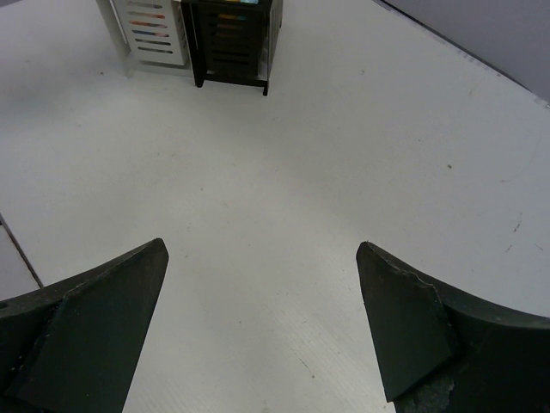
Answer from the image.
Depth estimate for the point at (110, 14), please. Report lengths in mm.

Approx. 432mm.

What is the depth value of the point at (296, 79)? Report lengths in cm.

Approx. 52.6cm.

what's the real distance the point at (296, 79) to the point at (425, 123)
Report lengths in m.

Approx. 0.207m.

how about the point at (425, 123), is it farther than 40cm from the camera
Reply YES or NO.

YES.

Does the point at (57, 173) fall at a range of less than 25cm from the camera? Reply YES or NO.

NO.

